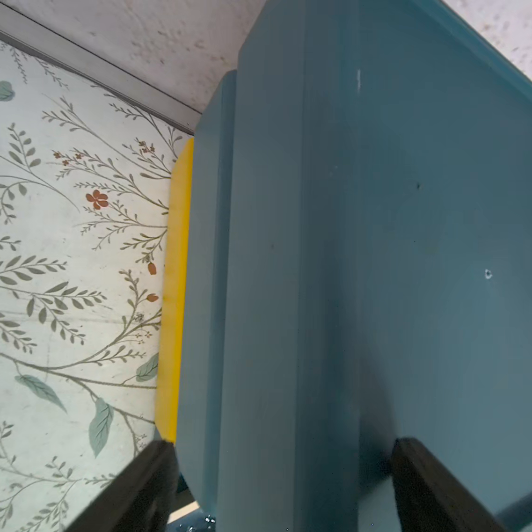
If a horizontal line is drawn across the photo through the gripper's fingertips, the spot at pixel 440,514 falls below it.
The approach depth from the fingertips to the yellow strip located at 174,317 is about 4.6 inches.
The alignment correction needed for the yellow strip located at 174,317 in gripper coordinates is 3.1 inches left and 1.2 inches down.
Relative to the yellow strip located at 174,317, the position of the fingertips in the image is lower.
